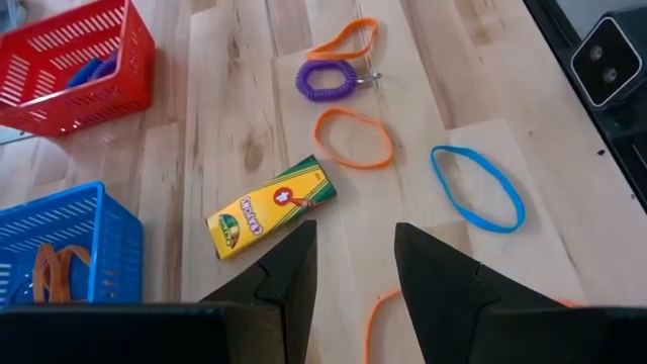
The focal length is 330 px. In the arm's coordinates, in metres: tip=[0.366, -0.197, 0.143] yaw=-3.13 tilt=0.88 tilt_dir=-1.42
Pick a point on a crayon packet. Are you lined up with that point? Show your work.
Crayon packet: at (271, 207)
Going straight down, the gripper lands at: (372, 306)
Error right in the image ≈ -0.069 m
Error up in the image ≈ 0.068 m
Image right, in the arm's axes = (cos(yaw), sin(yaw)) = (cos(-3.13), sin(-3.13)) = (-1.000, -0.012)
Image up, in the arm's axes = (-sin(yaw), cos(yaw)) = (0.012, -1.000)
Move = error right × image right + error up × image up = -0.069 × (-1.000, -0.012) + 0.068 × (0.012, -1.000) = (0.070, -0.067) m
Target = tip + move = (0.366, -0.197) + (0.070, -0.067) = (0.436, -0.264) m
Length of the move = √(0.070² + (-0.067)²) = 0.097 m
Lined up (within 0.02 m)? 0.097 ≥ 0.02, so no
